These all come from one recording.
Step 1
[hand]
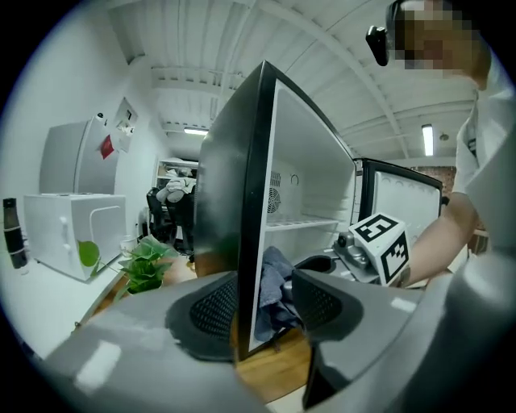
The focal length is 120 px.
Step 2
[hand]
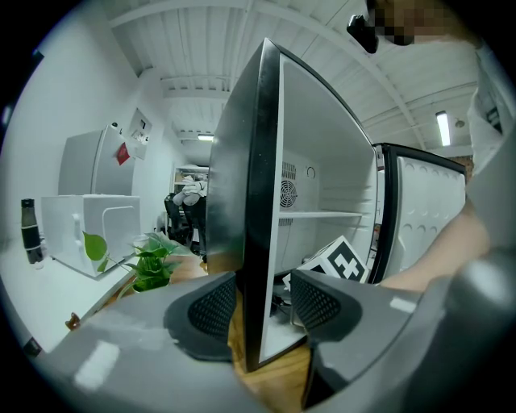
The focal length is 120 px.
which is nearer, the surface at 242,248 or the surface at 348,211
The surface at 242,248, by the look of it.
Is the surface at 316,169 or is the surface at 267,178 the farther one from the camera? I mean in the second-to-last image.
The surface at 316,169, I'd say.
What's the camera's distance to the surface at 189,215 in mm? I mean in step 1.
It's 1299 millimeters away.
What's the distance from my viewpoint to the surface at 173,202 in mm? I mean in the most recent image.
About 1179 millimeters.
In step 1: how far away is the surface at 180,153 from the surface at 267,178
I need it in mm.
Close to 4305 millimeters.
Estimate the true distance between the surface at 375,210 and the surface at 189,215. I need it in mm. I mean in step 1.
1569 millimeters or so.
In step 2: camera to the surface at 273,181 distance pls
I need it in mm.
Approximately 89 millimeters.
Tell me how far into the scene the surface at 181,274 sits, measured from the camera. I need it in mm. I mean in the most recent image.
I'd say 362 millimeters.
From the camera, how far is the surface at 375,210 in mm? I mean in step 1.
The camera is 303 millimeters from the surface at 375,210.
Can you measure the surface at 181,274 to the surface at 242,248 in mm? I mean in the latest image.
Roughly 441 millimeters in a straight line.
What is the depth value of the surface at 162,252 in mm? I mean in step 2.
Depth: 213 millimeters.
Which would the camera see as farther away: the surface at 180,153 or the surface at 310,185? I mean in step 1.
The surface at 180,153 is more distant.
